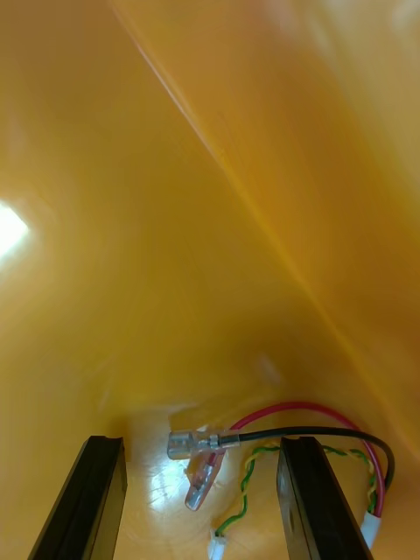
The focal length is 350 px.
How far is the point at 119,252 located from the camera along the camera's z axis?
92mm

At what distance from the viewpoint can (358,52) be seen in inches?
3.19

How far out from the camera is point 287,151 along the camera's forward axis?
0.086 meters

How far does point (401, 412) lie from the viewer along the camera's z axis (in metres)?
0.106

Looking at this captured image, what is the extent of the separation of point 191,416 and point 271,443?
0.028 m

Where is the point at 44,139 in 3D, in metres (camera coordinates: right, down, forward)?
(-0.039, -0.034, 0.084)

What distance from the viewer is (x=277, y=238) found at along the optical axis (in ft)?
0.299

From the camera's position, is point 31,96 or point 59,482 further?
point 59,482

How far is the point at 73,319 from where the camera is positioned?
0.096 meters

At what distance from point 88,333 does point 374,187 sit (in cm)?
8.7

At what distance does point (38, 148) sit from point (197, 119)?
0.130ft

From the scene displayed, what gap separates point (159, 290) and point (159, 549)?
0.314ft

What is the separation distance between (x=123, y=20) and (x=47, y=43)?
0.018m

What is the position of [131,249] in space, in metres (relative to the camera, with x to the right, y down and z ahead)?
(-0.019, -0.008, 0.092)

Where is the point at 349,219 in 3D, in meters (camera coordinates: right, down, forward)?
(0.039, -0.016, 0.091)

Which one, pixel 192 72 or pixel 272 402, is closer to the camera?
pixel 192 72

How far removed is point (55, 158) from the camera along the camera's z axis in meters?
0.085

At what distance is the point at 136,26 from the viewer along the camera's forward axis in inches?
3.06

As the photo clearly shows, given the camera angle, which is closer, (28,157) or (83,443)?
(28,157)

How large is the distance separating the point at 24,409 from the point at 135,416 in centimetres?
3.3

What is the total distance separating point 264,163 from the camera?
0.087 m
